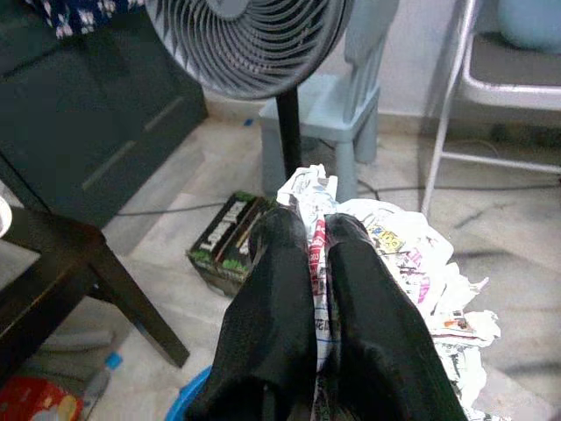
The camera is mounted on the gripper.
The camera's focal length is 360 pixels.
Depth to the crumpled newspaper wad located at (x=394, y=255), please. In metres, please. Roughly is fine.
0.10 metres
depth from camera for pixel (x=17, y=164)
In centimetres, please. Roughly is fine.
85 centimetres
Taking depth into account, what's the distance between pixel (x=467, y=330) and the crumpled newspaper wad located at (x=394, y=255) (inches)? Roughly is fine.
1 inch
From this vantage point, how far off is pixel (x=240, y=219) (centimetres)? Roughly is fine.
85 centimetres
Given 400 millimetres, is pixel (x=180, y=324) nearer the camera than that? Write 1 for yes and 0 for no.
0
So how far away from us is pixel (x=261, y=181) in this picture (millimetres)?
1162 millimetres
